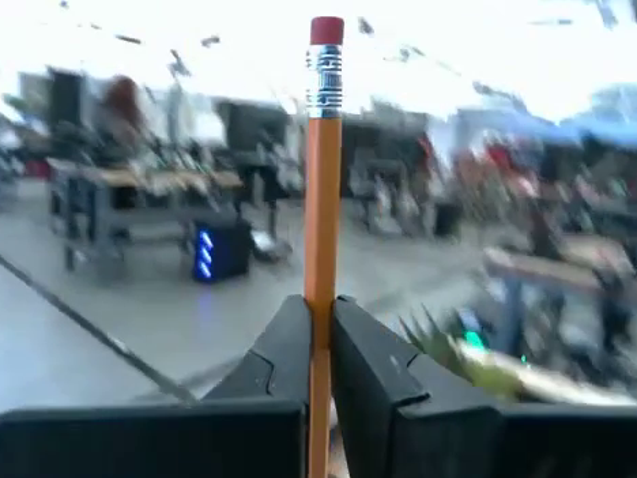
Input: What's the z-distance of the surface at (384, 106) from the camera?
Output: around 15.2 feet
Input: Distance of the surface at (138, 267) from the lens?
Output: around 11.6 feet
Input: Find the real distance, not the image one, between the surface at (384, 106) and the surface at (434, 61).
Output: around 2.1 feet
